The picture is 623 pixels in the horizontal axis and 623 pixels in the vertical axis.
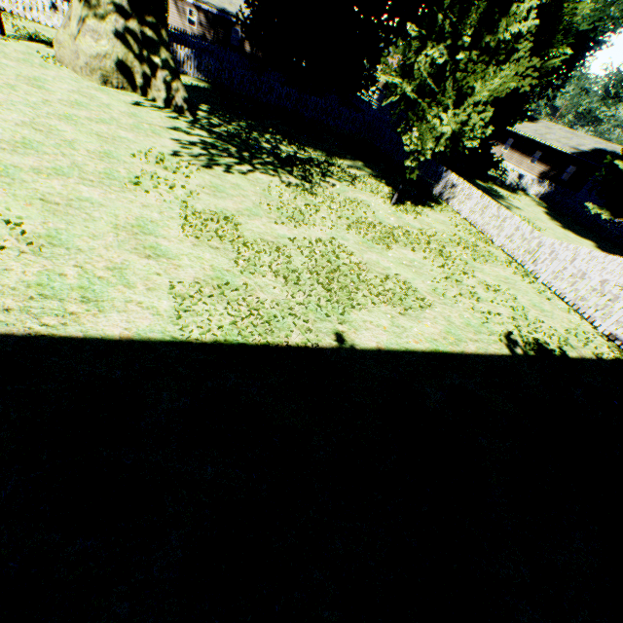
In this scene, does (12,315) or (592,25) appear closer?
(12,315)

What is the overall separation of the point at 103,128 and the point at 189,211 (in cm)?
465

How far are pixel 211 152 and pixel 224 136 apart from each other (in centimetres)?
236

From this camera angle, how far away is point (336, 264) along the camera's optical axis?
730cm

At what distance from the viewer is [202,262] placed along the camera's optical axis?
5.78 metres

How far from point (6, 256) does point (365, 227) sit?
26.9ft

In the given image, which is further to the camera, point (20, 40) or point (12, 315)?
point (20, 40)

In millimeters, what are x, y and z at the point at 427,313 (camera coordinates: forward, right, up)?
(7082, 2645, -55)

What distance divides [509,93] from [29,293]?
103 ft

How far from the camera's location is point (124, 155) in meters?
7.99

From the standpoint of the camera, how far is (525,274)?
11.5 meters

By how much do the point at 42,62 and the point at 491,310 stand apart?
17.5 m

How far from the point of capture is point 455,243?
11570 mm

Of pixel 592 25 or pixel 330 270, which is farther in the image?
pixel 592 25

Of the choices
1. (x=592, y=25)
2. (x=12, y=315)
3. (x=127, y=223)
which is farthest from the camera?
(x=592, y=25)

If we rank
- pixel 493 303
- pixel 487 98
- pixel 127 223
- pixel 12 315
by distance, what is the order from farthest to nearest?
pixel 487 98, pixel 493 303, pixel 127 223, pixel 12 315

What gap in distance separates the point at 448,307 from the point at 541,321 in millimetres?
3364

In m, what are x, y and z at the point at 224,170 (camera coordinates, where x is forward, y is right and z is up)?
(9.73, -2.72, 4.40)

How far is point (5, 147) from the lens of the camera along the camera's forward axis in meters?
6.44

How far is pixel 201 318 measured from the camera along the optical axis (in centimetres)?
474

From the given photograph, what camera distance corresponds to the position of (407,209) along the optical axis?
12609mm

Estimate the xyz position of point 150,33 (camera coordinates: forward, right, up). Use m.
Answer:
(11.25, -5.82, 10.04)

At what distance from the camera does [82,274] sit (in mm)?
4586
